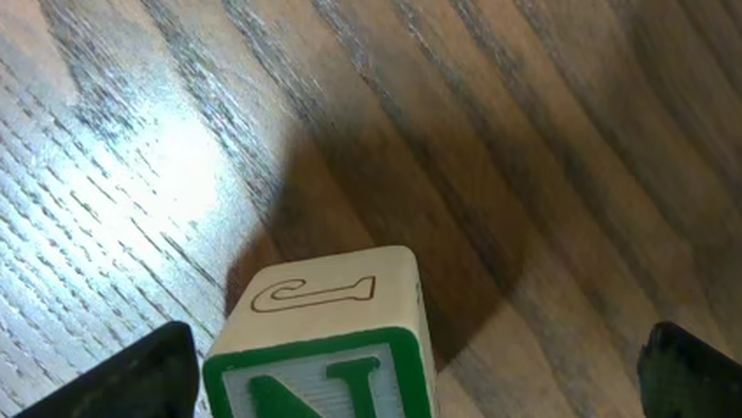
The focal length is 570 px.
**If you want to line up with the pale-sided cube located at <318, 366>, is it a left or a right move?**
left

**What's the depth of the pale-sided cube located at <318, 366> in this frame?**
around 7.5 cm

